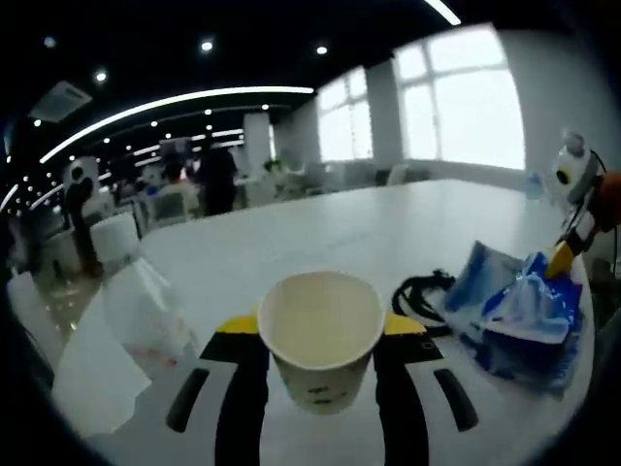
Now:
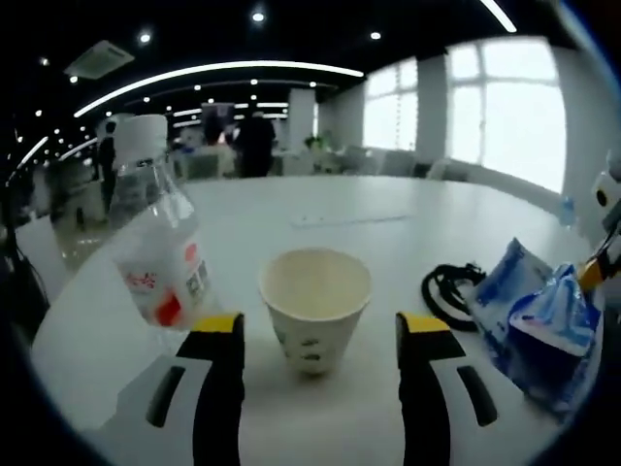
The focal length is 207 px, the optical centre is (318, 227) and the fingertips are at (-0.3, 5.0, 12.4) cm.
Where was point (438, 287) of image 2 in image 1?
[407, 302]
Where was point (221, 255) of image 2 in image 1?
[203, 304]
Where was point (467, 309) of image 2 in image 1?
[438, 317]
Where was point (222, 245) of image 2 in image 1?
[201, 293]
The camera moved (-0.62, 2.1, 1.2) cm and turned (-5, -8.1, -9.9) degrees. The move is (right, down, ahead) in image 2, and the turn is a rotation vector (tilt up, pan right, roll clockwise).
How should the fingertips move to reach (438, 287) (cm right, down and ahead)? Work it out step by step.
Same point in image 1: (407, 302)
Lens distortion: too large to triangulate
Depth ≈ 20.5 cm
Right of the camera ≈ 14.0 cm
Down from the camera ≈ 7.0 cm
Offset = (right, down, depth) − fingertips = (14.0, 7.0, 20.5) − (-0.3, 5.0, 12.4) = (14.3, 2.0, 8.1) cm
Would the fingertips close on that exact spot? no
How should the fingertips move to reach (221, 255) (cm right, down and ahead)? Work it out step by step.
Same point in image 1: (203, 304)
Lens distortion: too large to triangulate
Depth ≈ 28.4 cm
Right of the camera ≈ -14.6 cm
Down from the camera ≈ 4.3 cm
Offset = (right, down, depth) − fingertips = (-14.6, 4.3, 28.4) − (-0.3, 5.0, 12.4) = (-14.3, -0.7, 16.0) cm
Would the fingertips close on that exact spot? no
